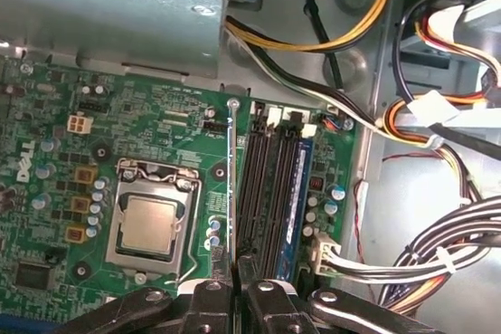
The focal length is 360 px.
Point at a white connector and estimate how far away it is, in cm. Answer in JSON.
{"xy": [323, 247], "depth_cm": 20.3}
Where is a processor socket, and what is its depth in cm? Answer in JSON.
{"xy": [154, 218], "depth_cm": 21.9}
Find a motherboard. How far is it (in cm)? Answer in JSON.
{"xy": [99, 177], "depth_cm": 22.2}
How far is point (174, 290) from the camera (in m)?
0.220
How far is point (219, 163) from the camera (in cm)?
22.5
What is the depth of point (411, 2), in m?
0.219
